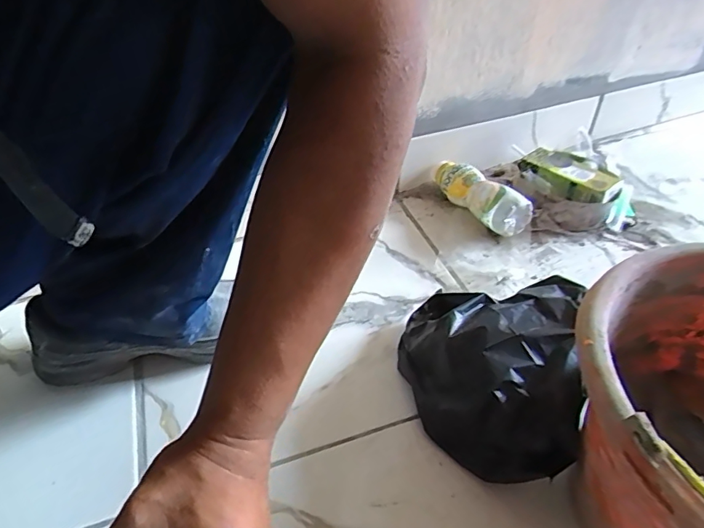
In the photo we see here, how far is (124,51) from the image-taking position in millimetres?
248

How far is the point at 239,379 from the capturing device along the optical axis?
0.912ft

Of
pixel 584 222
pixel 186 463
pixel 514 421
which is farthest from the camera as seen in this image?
pixel 584 222

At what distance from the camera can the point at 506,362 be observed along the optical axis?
42.8cm

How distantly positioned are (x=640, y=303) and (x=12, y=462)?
0.595m

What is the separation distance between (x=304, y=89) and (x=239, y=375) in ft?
0.529

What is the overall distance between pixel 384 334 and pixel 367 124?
1.241 feet

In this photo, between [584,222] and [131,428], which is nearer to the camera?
[131,428]

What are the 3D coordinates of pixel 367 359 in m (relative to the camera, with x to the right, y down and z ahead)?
(0.017, 0.110, 0.563)

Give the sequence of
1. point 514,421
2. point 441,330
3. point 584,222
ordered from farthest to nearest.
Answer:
1. point 584,222
2. point 441,330
3. point 514,421

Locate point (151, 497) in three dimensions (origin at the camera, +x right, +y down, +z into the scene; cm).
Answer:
(-10.6, 12.4, 25.9)

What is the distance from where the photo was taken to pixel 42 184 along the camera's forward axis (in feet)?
0.884

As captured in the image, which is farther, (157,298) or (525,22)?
(525,22)

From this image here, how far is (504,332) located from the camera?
452mm

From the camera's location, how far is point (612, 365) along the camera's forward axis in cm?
30.8

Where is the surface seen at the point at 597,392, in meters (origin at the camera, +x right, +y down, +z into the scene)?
(0.152, 0.080, 0.304)

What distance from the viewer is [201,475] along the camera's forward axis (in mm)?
266

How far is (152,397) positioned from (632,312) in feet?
1.552

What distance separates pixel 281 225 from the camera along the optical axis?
10.32 inches

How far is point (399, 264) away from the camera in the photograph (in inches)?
27.33

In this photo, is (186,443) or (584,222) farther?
(584,222)

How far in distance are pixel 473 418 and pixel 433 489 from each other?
0.250 feet

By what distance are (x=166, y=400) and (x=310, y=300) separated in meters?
0.332
